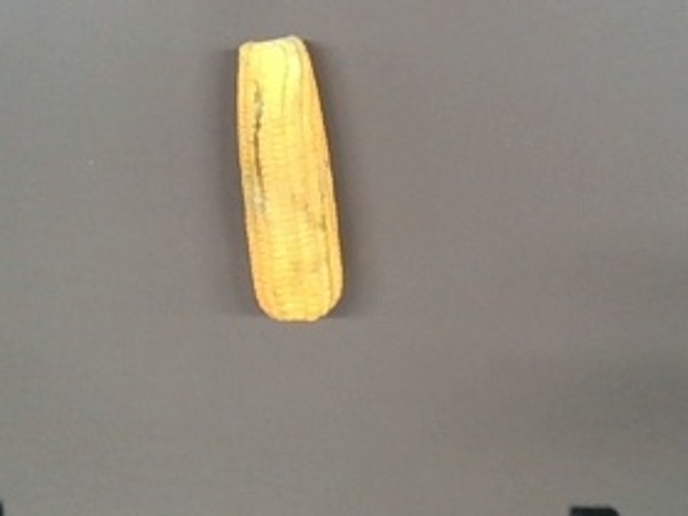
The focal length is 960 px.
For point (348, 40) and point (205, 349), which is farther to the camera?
point (205, 349)

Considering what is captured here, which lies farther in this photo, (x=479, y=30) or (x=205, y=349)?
(x=205, y=349)

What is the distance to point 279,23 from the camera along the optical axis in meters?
0.527

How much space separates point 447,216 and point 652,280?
12.6 centimetres

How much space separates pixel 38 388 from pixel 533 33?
359 millimetres

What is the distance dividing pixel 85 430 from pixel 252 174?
0.660 ft

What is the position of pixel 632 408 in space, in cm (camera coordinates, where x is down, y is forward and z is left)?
(8.9, 57.8, -17.3)

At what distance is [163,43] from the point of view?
53.1cm

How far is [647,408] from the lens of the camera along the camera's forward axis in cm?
57.8

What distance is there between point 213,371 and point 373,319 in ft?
0.331

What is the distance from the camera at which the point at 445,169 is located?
0.545 meters

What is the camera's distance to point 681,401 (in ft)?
1.889

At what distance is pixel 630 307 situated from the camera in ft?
1.845

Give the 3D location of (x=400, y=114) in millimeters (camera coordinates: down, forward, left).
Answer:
(-82, 538, -32)

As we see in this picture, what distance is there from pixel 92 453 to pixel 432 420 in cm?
20.7

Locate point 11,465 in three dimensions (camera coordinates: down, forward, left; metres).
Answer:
(0.125, 0.596, 0.203)

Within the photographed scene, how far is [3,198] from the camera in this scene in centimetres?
55.5

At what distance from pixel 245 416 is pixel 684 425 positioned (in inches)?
10.40

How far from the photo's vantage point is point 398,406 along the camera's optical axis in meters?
0.581

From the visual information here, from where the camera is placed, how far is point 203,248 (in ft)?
1.837
